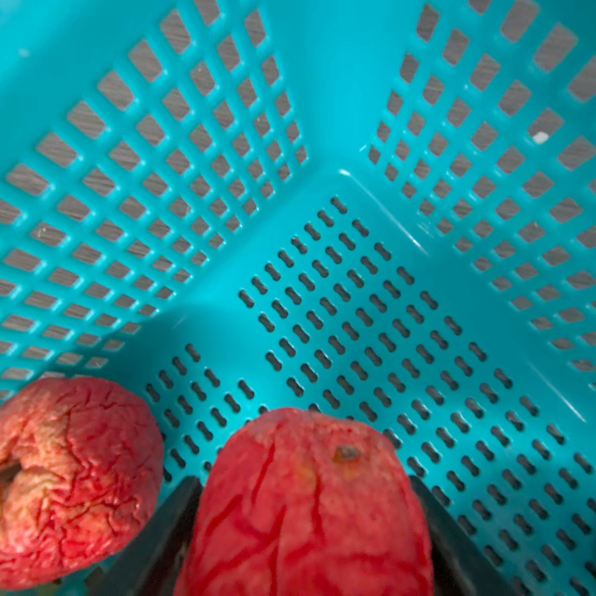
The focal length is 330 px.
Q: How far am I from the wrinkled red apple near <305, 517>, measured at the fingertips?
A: ~3 cm
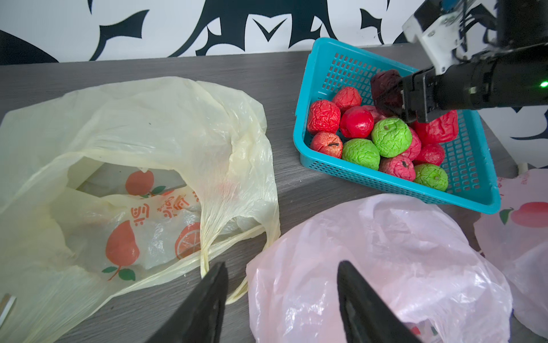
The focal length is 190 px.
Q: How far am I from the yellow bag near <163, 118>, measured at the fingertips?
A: ~22 cm
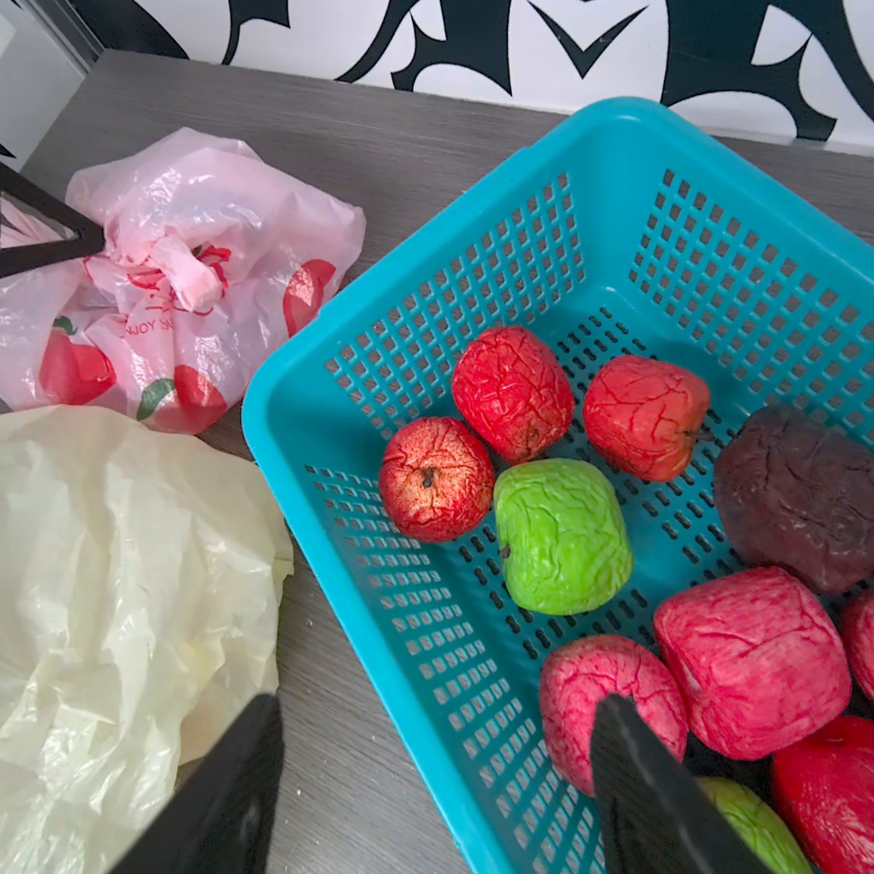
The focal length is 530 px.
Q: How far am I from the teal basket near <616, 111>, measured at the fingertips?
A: ~28 cm
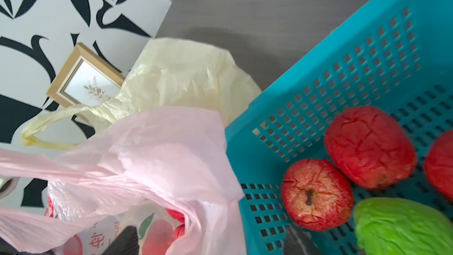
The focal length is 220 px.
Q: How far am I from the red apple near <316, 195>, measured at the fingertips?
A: ~14 cm
